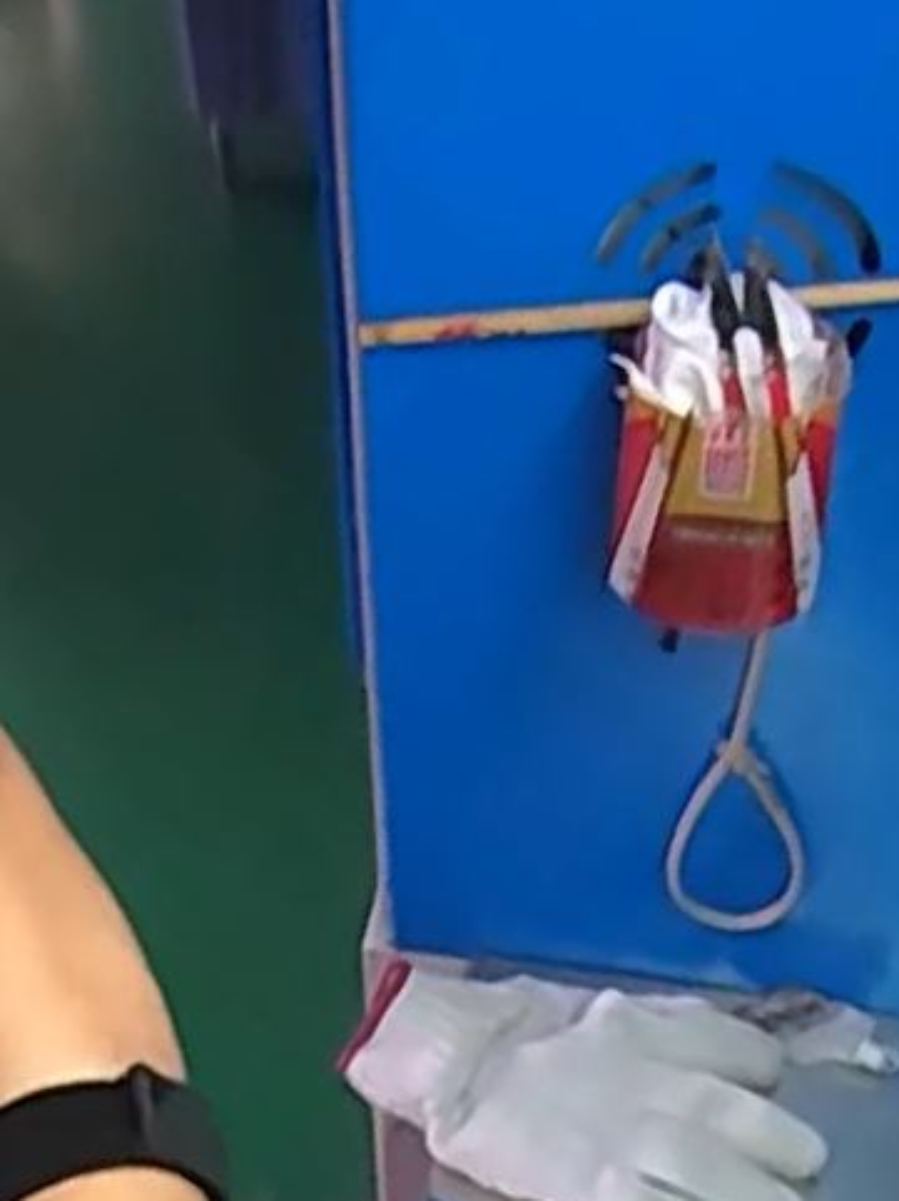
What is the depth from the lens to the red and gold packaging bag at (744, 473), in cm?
54.3
